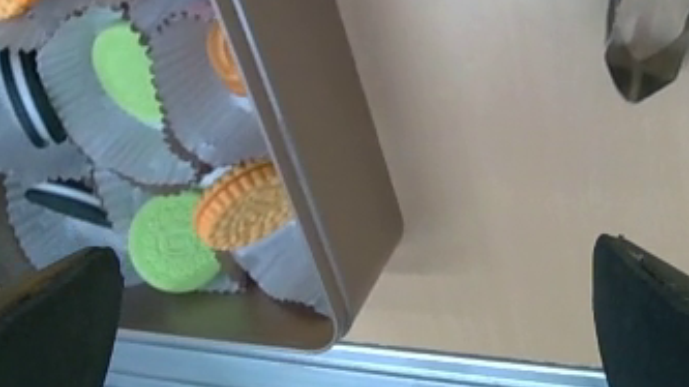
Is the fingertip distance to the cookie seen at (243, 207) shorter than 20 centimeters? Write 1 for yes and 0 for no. 1
